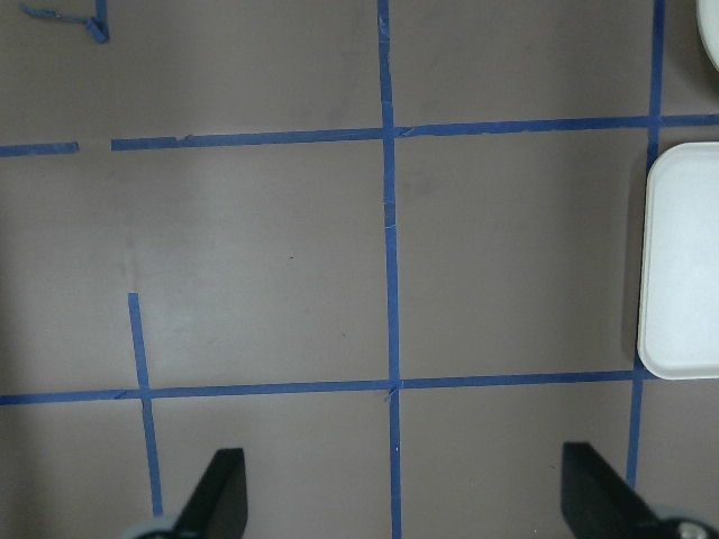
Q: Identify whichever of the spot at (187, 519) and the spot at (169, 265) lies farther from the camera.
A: spot at (169, 265)
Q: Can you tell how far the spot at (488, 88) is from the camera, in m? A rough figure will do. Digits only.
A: 0.46
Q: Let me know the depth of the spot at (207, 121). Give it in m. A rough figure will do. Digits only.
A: 0.47
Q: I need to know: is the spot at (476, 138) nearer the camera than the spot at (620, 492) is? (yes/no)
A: No.
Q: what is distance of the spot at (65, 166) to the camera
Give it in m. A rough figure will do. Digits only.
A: 0.47
